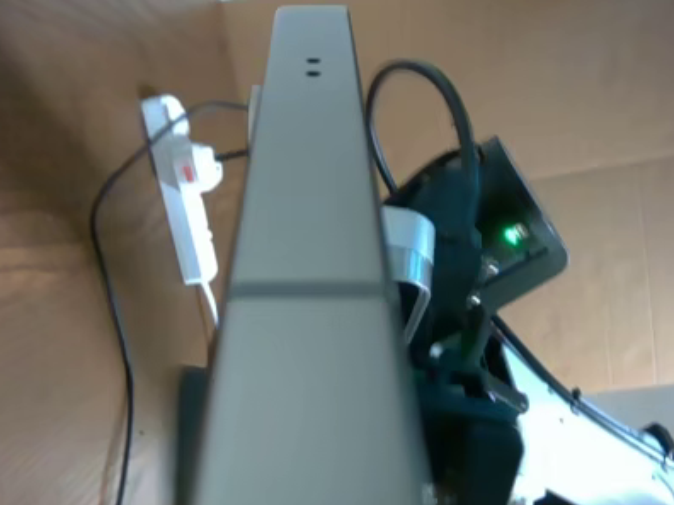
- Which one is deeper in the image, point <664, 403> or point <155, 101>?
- point <664, 403>
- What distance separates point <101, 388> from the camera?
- 427 mm
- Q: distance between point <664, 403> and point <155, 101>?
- 3838 mm
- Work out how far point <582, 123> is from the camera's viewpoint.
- 930 mm
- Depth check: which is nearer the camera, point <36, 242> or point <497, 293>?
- point <497, 293>
